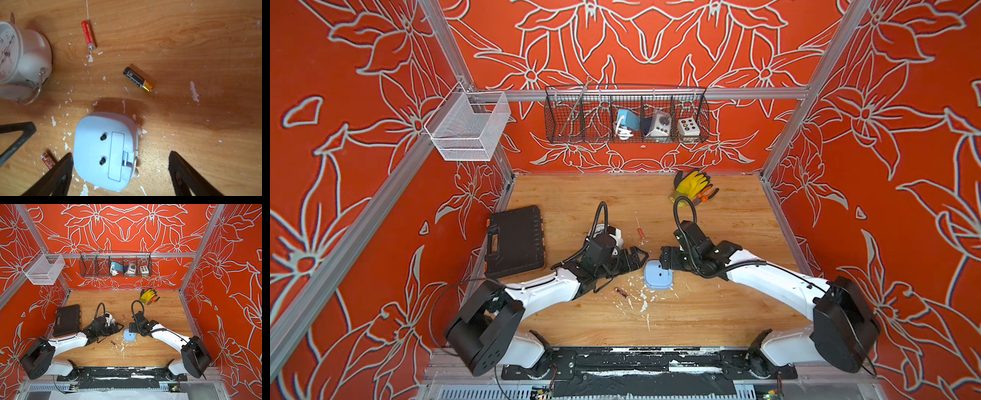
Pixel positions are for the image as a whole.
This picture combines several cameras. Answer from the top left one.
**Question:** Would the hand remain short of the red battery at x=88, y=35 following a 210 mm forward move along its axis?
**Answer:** Nope

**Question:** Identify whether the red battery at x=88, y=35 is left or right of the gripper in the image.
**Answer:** To bring the tool in line with the red battery at x=88, y=35, nudge it left.

